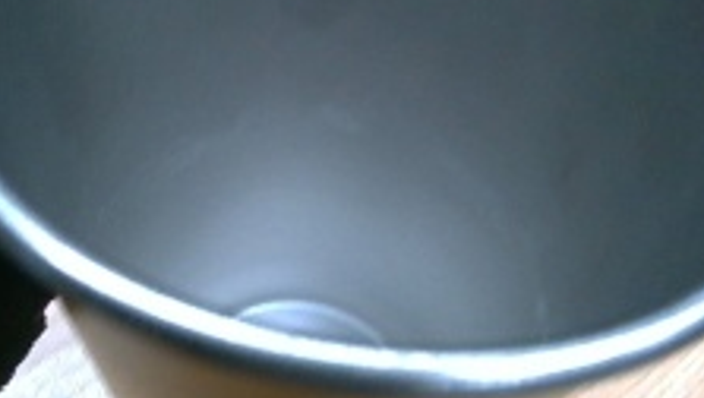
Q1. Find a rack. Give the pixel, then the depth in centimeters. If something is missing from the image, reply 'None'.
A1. None

Q2. Point to the cup, then give the depth in centimeters. If something is missing from the image, reply 'None'.
A2. (x=352, y=140), 11.5 centimetres

